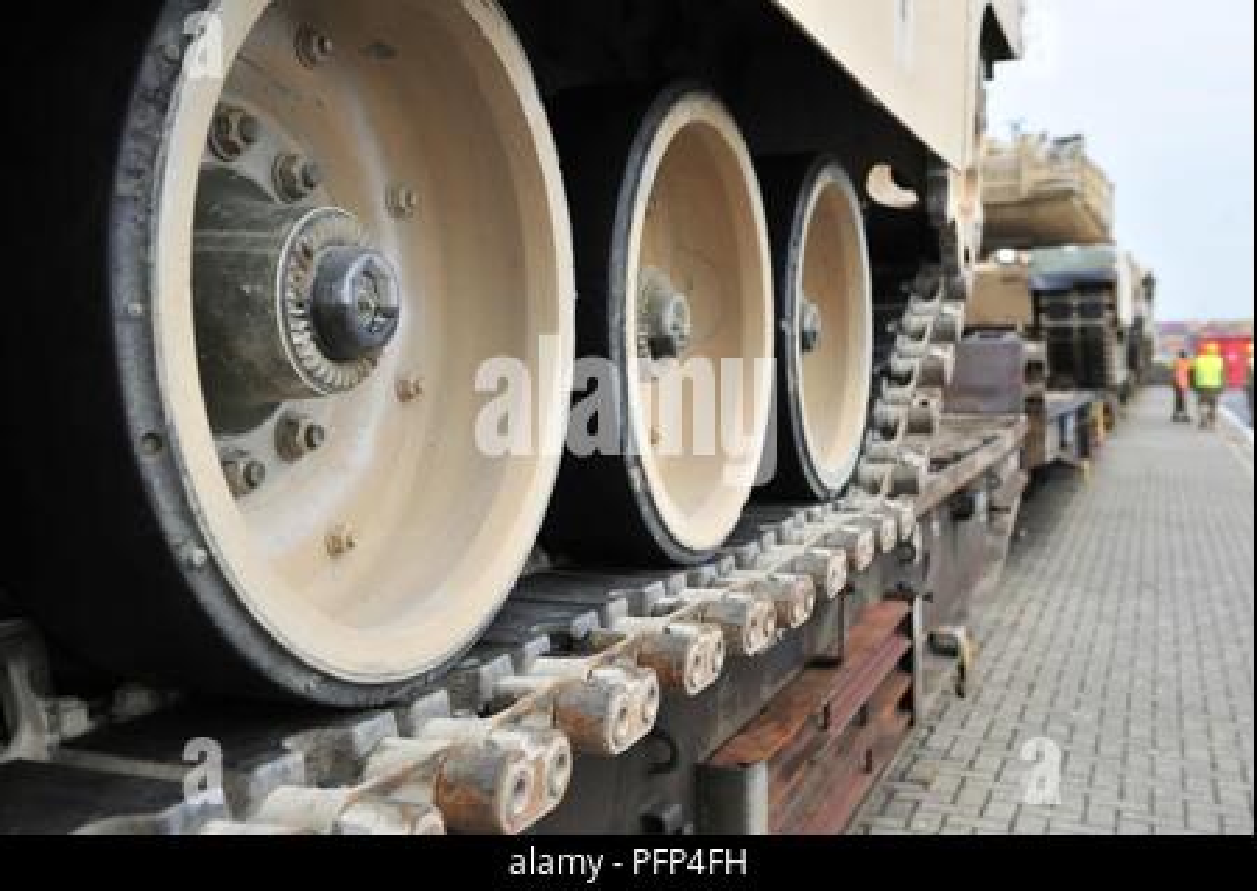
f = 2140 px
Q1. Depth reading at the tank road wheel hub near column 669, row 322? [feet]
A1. 10.3 ft

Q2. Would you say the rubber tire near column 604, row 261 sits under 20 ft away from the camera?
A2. Yes

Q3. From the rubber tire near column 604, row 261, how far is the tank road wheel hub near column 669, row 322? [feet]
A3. 1.1 ft

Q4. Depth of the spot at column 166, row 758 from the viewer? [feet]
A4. 7.3 ft

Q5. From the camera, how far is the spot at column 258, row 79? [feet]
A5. 8.1 ft

